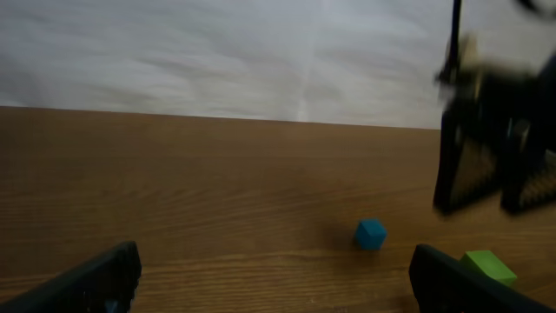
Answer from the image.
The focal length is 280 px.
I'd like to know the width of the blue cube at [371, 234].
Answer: About 1.5 in, judging by the image.
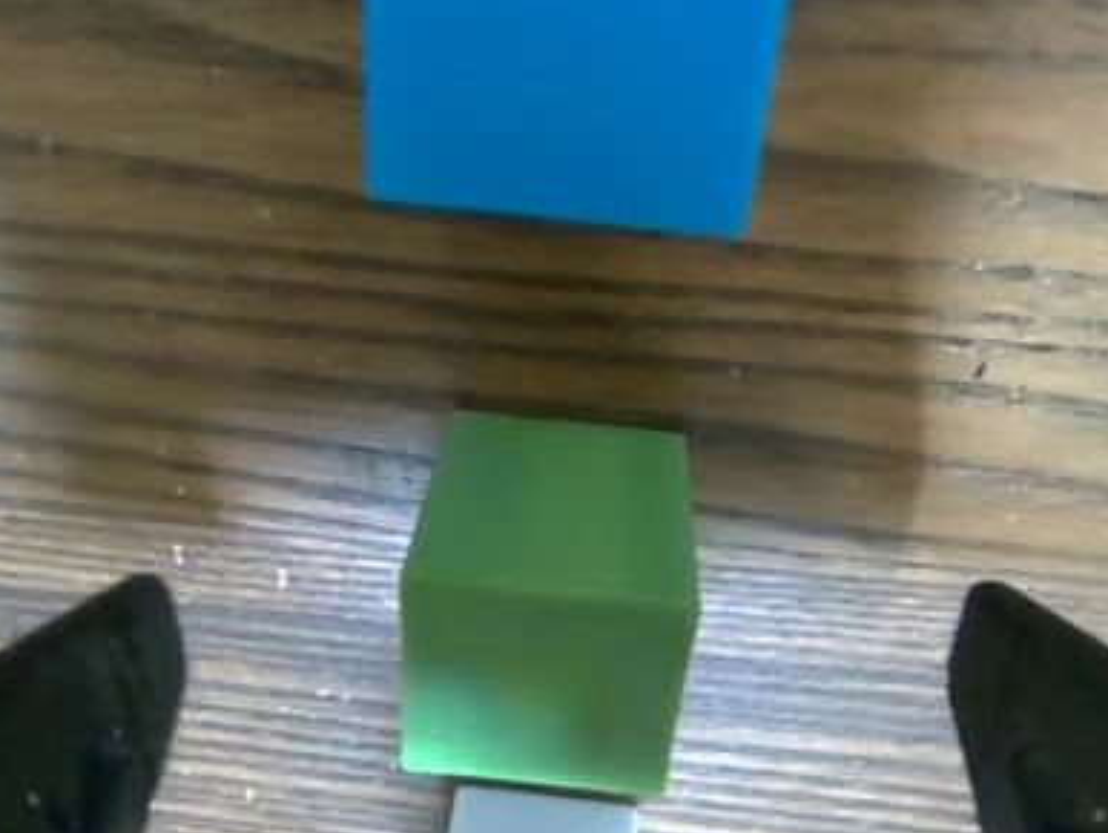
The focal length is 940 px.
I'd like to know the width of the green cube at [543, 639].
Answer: About 1.0 in, judging by the image.
